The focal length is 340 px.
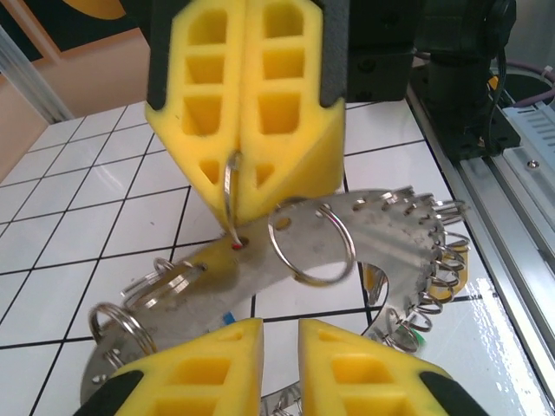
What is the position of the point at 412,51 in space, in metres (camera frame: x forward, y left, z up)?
(0.122, -0.049, 0.057)

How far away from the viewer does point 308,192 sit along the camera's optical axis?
9.2 centimetres

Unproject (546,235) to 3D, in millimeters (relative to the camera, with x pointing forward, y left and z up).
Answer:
(283, -226, -21)

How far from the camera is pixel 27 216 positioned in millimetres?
516

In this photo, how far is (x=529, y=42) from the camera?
1.526ft

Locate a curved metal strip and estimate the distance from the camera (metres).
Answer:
(382, 227), 0.103 metres

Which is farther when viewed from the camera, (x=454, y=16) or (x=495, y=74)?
(x=495, y=74)

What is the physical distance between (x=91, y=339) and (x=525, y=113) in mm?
523

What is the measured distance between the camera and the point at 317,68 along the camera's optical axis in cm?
8.1

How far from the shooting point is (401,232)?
10.8cm

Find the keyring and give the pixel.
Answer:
(229, 185)

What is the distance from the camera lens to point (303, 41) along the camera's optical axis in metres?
0.082

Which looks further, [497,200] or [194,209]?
[194,209]

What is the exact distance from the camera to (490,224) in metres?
0.303

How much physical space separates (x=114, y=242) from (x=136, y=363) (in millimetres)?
395

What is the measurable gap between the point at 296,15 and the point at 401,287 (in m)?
0.096

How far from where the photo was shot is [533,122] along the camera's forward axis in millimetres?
369

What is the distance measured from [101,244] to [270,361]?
0.899 feet

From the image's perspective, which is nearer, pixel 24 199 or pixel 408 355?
pixel 408 355
